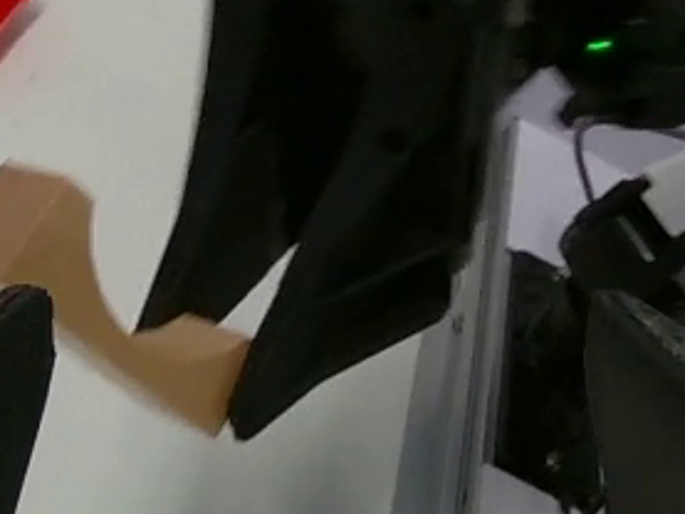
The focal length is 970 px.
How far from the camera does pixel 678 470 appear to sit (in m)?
0.10

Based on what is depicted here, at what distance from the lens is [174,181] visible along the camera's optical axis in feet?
2.04

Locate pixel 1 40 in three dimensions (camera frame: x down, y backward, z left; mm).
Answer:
(-144, -637, 226)

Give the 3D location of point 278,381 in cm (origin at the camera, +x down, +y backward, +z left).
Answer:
(3.0, -23.9, 1.6)

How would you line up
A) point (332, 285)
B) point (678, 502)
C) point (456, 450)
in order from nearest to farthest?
point (678, 502), point (332, 285), point (456, 450)

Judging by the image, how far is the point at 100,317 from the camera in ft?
0.69

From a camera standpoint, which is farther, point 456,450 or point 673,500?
point 456,450

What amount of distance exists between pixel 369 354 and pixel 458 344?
37.7 cm

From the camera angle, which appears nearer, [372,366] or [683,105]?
[683,105]

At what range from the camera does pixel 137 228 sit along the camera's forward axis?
0.58 metres

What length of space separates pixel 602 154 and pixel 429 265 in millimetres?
661

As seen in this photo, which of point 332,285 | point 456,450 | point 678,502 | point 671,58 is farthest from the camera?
point 456,450

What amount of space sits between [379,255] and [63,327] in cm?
8.7

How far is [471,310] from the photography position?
65.9cm

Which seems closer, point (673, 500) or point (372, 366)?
point (673, 500)

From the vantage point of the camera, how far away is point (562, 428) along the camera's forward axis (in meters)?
0.61

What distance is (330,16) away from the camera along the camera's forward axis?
263 mm

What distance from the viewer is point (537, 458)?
23.45 inches

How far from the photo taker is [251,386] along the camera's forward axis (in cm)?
23.5

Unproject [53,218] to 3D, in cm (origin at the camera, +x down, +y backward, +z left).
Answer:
(-0.8, -19.6, 5.8)

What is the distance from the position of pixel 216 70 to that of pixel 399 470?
1.125 feet

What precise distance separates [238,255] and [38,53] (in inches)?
16.99

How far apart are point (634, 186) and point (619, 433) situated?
1.528 ft
